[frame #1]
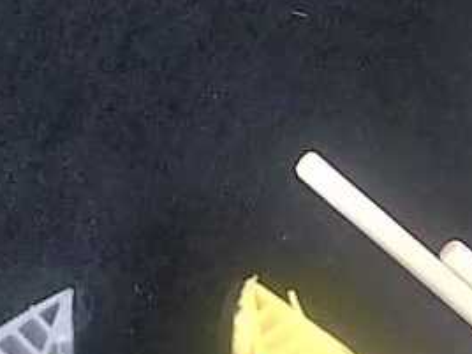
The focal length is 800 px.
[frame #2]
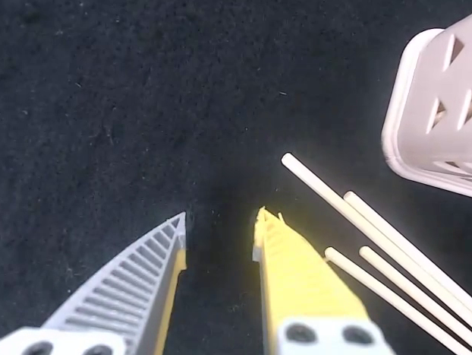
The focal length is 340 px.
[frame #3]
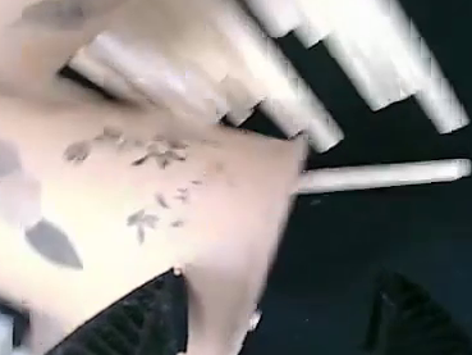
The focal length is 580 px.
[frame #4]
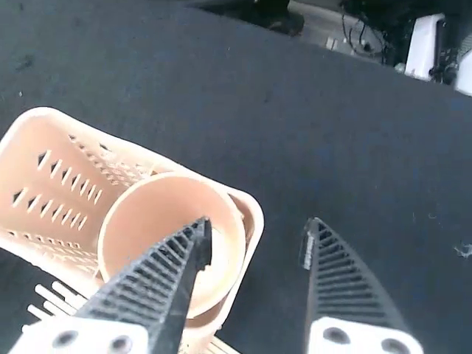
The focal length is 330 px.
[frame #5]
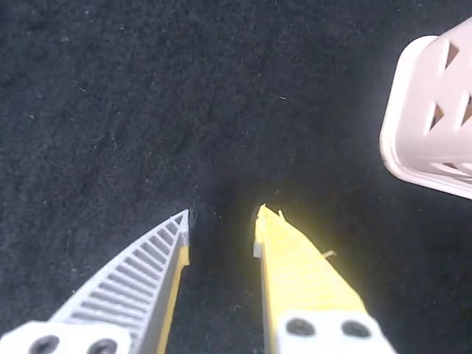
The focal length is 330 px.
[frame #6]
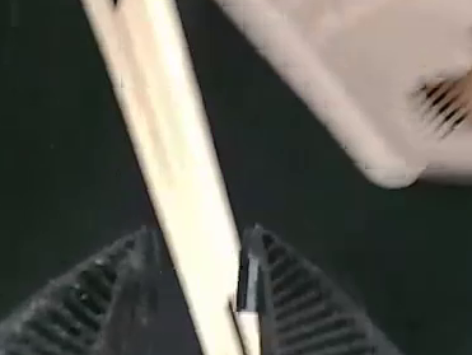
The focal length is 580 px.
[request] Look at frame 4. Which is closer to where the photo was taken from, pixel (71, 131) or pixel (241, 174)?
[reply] pixel (71, 131)
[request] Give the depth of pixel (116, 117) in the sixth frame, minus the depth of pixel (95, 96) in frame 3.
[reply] 5.6 cm
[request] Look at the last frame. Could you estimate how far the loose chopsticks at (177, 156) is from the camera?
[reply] 23.7 cm
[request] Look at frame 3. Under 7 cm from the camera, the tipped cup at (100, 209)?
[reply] no
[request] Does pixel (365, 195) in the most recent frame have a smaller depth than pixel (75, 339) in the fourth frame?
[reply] no
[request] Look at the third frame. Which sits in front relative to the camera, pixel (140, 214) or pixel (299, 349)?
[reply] pixel (140, 214)
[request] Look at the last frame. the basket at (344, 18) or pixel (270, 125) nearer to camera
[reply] the basket at (344, 18)
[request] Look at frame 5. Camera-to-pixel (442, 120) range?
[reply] 12.9 cm
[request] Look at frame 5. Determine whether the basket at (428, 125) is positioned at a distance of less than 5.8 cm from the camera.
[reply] no
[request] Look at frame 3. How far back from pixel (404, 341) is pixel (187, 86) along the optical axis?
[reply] 6.6 cm
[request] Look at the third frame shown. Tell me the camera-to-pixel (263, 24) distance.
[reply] 16.3 cm
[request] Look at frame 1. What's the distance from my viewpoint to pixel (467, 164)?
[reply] 16.5 cm
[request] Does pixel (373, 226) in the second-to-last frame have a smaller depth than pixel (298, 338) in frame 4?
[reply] yes
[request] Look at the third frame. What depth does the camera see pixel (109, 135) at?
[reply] 15.9 cm
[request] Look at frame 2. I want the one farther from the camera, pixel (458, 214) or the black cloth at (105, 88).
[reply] pixel (458, 214)
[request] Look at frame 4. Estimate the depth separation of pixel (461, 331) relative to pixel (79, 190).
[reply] 5.7 cm
